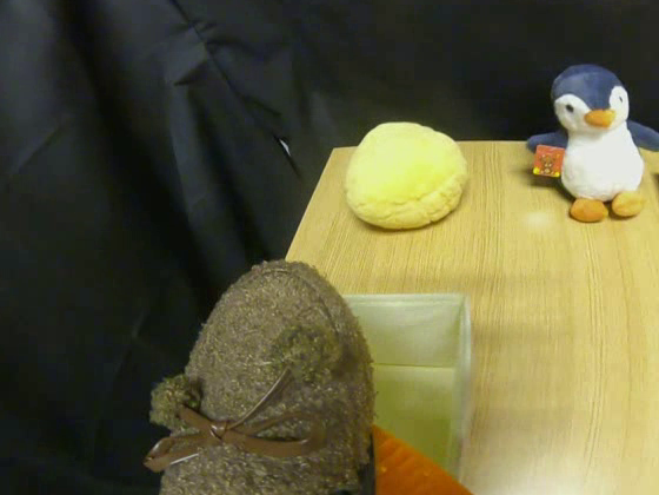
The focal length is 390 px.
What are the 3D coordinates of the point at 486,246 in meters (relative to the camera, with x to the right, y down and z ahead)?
(0.202, -0.003, 0.471)

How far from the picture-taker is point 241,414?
0.11 m

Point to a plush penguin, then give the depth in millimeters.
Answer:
[597,144], 377 millimeters

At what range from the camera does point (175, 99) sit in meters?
0.73

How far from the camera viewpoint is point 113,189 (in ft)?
2.04

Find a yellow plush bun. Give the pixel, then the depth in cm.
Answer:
(405, 175), 46.2 cm

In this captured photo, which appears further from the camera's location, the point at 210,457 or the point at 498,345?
the point at 498,345

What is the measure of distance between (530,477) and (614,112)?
461 mm

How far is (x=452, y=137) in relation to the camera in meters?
0.77

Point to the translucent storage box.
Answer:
[431,354]

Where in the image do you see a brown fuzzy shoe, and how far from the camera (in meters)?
[268, 396], 0.110 meters

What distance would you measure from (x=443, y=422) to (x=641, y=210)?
42.1 cm

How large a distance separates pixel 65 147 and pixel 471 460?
76.2cm

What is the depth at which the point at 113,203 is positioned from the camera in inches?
24.28

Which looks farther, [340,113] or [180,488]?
[340,113]

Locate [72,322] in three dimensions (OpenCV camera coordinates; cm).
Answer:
(-41.0, 12.5, 50.4)

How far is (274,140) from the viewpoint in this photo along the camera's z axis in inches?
37.01

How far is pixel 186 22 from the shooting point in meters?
0.66

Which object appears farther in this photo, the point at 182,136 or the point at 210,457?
the point at 182,136

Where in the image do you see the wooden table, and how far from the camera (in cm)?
(620, 367), 30.3 cm

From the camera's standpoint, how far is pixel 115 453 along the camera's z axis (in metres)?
0.47

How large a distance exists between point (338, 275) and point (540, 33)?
0.56 m
